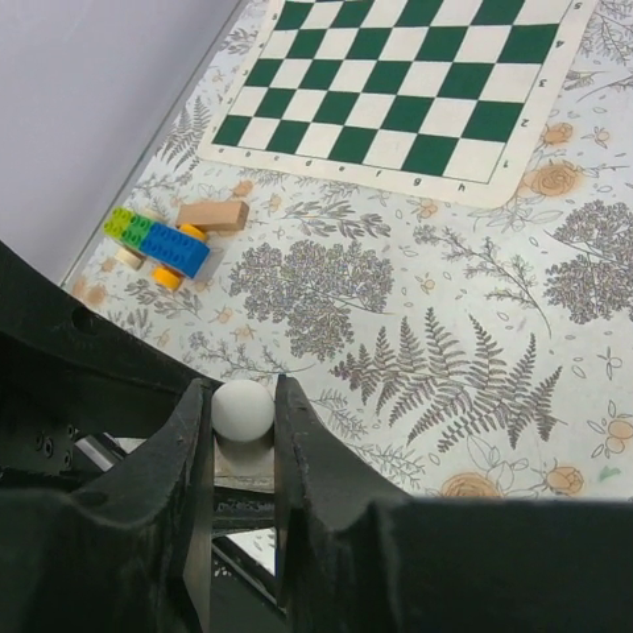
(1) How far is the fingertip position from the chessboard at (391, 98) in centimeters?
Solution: 43.9 centimeters
